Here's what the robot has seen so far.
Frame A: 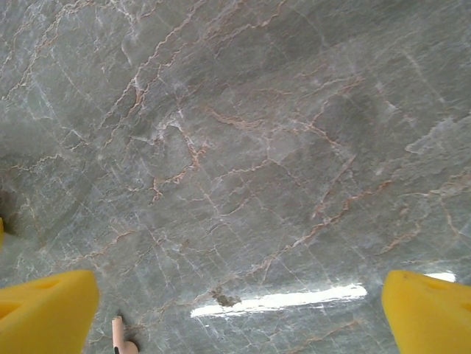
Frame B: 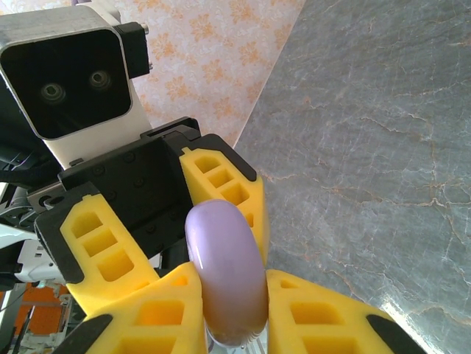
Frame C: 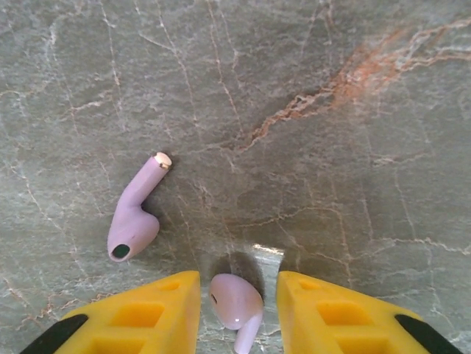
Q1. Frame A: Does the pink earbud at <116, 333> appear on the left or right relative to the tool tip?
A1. left

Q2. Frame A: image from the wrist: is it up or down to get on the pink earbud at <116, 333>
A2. down

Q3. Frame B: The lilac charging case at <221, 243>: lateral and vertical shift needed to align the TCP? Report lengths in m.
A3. left 0.005 m, then up 0.019 m

